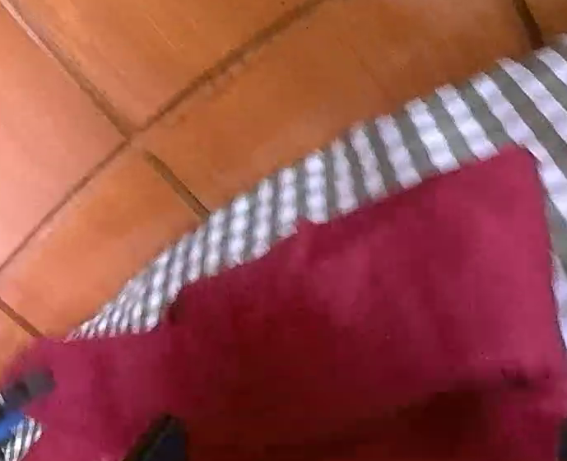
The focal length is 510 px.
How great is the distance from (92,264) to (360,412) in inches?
19.57

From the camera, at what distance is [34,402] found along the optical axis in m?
0.340

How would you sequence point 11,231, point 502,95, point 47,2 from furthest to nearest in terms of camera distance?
point 11,231 > point 47,2 > point 502,95

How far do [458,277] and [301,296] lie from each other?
0.369 feet

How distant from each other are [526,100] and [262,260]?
0.237 m

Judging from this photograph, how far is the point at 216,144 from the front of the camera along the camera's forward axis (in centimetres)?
53.1

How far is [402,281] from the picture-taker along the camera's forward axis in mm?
269

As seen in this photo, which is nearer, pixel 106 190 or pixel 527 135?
pixel 527 135

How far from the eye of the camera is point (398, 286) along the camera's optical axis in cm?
27.0

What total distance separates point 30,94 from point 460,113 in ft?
1.491

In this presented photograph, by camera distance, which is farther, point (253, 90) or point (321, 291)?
point (253, 90)

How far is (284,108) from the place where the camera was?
0.510 meters

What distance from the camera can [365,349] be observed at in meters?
0.260

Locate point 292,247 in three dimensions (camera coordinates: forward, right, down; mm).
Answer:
(378, 7, 13)

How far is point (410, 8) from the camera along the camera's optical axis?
1.438ft

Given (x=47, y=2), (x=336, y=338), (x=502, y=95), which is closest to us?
(x=336, y=338)

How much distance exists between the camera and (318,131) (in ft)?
1.702

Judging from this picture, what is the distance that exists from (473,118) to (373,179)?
0.094 meters

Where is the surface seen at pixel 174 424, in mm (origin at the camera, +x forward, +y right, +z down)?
(108, -26, 43)

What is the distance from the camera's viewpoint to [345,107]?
504 millimetres

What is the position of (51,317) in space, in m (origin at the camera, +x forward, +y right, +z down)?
(0.713, -0.363, 0.123)

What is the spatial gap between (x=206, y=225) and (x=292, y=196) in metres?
0.120

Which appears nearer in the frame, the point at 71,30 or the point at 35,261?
the point at 71,30
